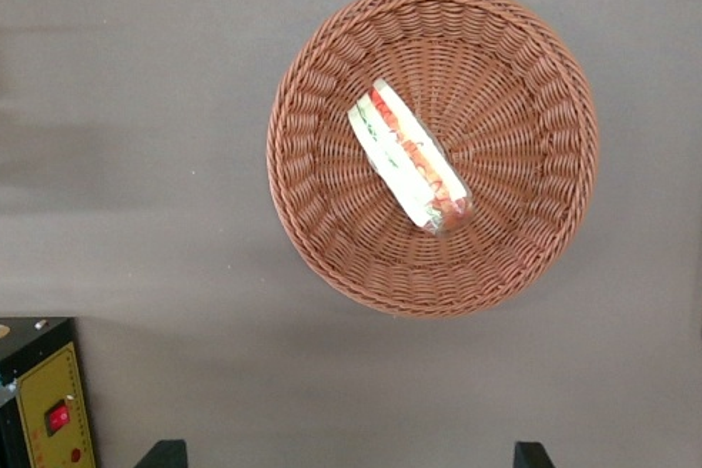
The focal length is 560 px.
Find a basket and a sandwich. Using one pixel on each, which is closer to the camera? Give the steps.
Basket: pixel (535, 107), depth ≈ 51.7 cm
Sandwich: pixel (408, 159), depth ≈ 44.8 cm
Compare the depths: 44.8 < 51.7
Answer: sandwich
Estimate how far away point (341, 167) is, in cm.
53.3
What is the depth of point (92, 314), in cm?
58.4
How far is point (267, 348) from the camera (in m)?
0.596
